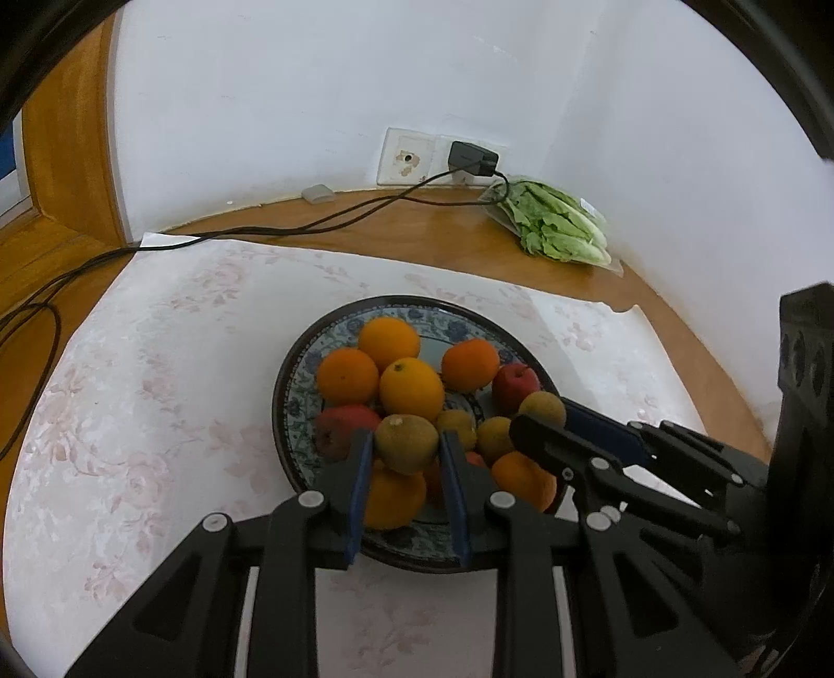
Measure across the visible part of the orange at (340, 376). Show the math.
Actual size ≈ 3.0 cm
Edges: (316, 376), (378, 376)
Apparent size = 378 - 316 = 62 px
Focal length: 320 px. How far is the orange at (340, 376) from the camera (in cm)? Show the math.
Depth = focal length * actual size / apparent size = 320 * 3.0 / 62 = 15.5 cm
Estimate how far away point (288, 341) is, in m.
0.198
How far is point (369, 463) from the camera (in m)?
0.104
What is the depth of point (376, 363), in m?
0.173
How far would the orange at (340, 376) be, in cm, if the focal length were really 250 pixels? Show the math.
Depth = focal length * actual size / apparent size = 250 * 3.0 / 62 = 12.1 cm
